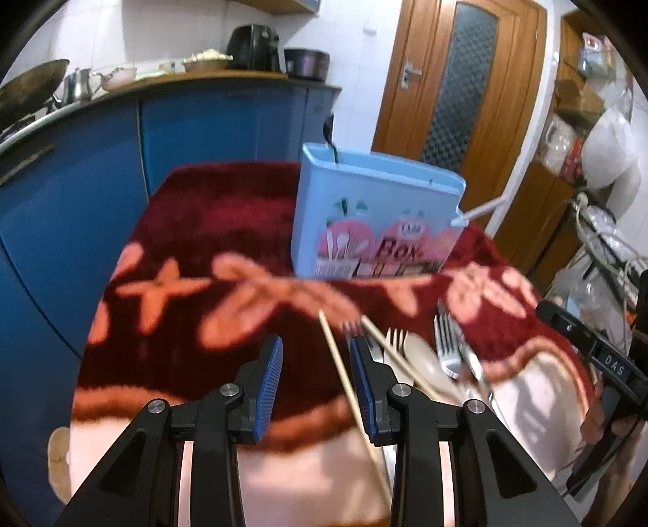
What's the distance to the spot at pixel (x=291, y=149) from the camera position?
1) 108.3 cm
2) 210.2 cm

1)

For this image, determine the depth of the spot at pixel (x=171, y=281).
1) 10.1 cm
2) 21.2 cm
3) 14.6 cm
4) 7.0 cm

2)

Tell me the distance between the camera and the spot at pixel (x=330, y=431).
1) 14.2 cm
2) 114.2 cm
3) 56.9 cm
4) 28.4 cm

1)

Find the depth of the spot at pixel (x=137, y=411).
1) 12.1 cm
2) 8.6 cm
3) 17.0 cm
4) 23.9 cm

1)

